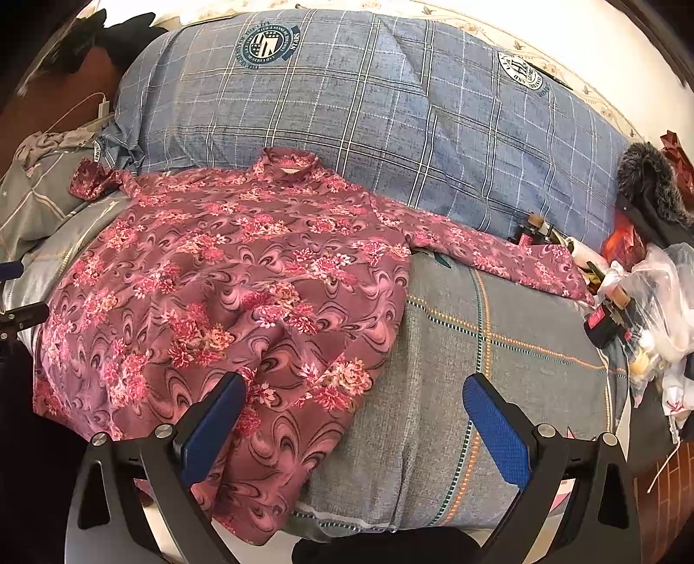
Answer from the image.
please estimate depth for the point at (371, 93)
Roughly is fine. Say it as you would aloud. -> thirty-nine centimetres
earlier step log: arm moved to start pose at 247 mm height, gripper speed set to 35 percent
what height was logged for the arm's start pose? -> the start pose height was logged as 247 mm.
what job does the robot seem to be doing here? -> it looks like it's handling a piece of clothing, probably to fold it or lay it out flat.
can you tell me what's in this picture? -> a dark pink floral long-sleeved top is spread out on a grey cloth in front of a blue plaid covering, with bottles and plastic bags off to the right and gripper jaws with blue pads at the bottom.
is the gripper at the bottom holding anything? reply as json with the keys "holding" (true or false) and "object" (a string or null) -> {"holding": false, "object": null}
